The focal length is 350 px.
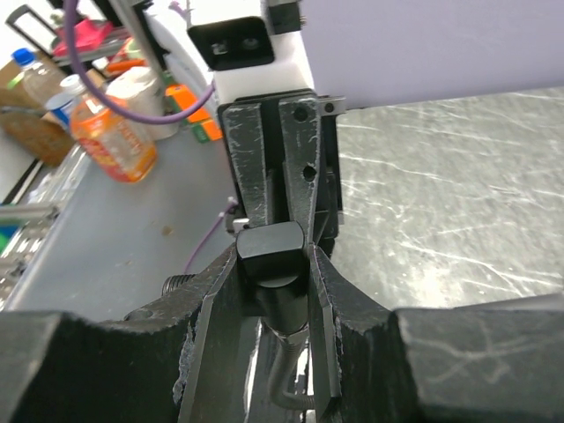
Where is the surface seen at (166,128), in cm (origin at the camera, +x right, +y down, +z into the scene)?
(-25.7, -17.0, 72.3)

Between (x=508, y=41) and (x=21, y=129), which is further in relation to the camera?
(x=21, y=129)

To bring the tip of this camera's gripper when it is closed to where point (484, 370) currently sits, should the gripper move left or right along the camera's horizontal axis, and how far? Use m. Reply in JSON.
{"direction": "right", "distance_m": 0.022}

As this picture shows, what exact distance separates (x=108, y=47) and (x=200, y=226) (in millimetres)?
847

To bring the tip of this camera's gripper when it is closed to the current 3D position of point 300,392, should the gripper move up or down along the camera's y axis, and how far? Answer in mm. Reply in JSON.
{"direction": "down", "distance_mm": 187}

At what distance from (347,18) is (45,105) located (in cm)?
56.6

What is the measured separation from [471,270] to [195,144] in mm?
542

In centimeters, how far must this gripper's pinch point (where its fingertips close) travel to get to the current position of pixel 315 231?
6.6

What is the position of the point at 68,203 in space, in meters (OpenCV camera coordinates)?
(-0.440, -0.013, 0.685)

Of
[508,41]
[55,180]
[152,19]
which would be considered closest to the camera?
[152,19]

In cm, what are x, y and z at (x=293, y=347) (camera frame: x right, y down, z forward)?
(0.3, 6.9, 17.3)

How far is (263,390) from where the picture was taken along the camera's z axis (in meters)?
0.394

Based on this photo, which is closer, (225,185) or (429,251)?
(429,251)

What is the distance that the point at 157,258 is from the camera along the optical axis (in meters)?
0.546

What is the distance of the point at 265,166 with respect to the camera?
19.7 cm

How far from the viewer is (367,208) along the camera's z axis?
0.525m

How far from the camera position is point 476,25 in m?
0.565

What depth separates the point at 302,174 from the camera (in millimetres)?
194

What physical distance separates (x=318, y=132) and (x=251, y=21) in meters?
0.065

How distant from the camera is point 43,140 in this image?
2094mm

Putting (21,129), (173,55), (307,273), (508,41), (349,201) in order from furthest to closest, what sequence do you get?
(21,129) → (508,41) → (349,201) → (173,55) → (307,273)

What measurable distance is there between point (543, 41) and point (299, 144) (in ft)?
2.028

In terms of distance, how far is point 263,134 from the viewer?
0.652 feet

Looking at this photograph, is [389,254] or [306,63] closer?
[306,63]

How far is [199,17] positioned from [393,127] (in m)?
0.511

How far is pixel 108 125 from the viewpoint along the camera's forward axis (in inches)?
22.67

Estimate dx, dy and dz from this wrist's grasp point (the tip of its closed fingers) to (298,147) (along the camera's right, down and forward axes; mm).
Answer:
(11, -53, 44)
